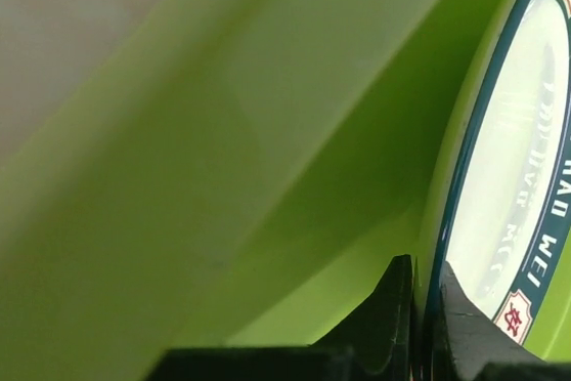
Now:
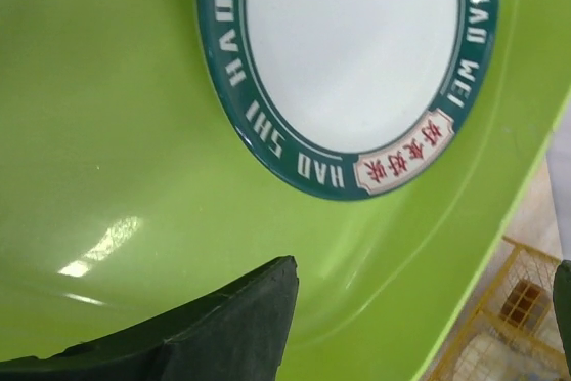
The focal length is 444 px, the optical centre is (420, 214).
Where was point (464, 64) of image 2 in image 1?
[544, 238]
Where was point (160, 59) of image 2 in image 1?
[243, 234]
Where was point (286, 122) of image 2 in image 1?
hidden
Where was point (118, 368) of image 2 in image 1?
on the gripper
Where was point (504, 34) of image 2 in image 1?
out of view
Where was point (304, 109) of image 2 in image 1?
hidden
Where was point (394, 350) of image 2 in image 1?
out of view
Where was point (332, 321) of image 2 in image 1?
out of view
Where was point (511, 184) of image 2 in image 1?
out of view
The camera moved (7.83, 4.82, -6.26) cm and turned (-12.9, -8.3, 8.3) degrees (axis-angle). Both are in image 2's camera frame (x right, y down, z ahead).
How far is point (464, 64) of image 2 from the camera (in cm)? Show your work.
In image 1: (544, 238)
Lens distortion: small
Without the rotation = (544, 238) rotated by (12.9, 8.3, -8.3) degrees = (615, 111)
Parallax in x = 615 - 464 = 151 px
Pixels from centre = 615 - 420 = 195 px
Depth = (focal length * move right - pixels from centre * move ahead) / parallax = (444 * 7.83 - 195 * (-6.26)) / 151 = (3476.52 - (-1220.7)) / 151 = 4697.22 / 151 = 31.1 cm
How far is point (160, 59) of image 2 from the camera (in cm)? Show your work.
In image 1: (243, 234)
Lens distortion: small
Without the rotation = (243, 234) rotated by (12.9, 8.3, -8.3) degrees = (310, 155)
Parallax in x = 310 - 160 = 150 px
Pixels from centre = 310 - 420 = -110 px
Depth = (focal length * move right - pixels from centre * move ahead) / parallax = (444 * 7.83 - (-110) * (-6.26)) / 150 = (3476.52 - 688.6) / 150 = 2787.92 / 150 = 18.6 cm
